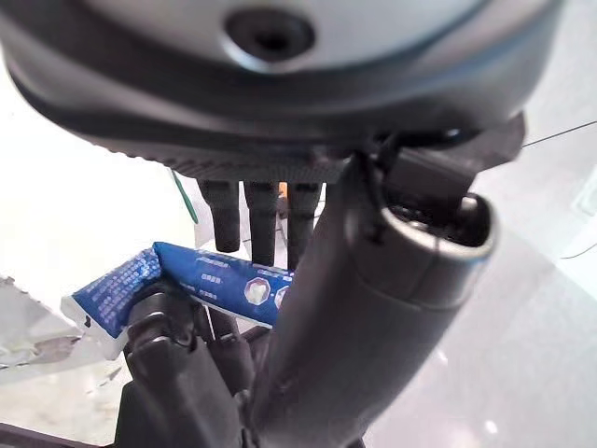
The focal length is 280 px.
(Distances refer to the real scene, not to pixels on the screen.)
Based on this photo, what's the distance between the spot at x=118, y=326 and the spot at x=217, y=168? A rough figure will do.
around 4 inches
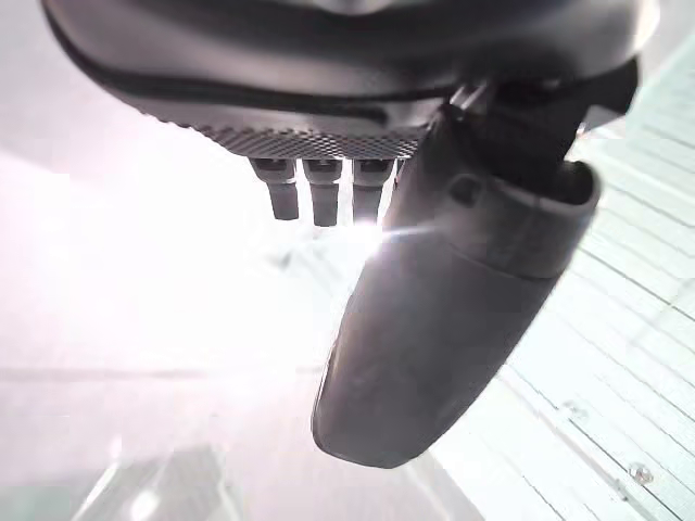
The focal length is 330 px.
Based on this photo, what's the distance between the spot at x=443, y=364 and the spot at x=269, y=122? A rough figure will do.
around 2 inches
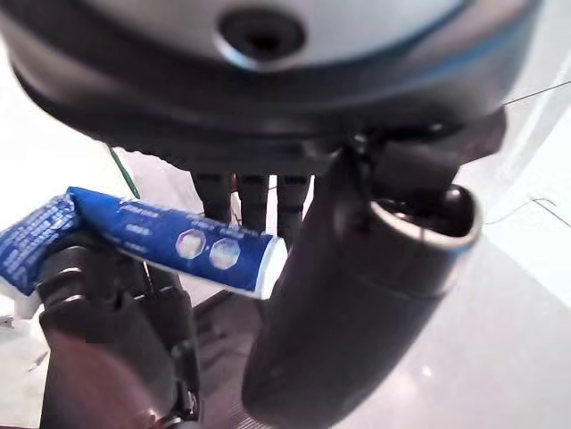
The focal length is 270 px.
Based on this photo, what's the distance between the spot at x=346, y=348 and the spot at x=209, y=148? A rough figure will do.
around 2 inches
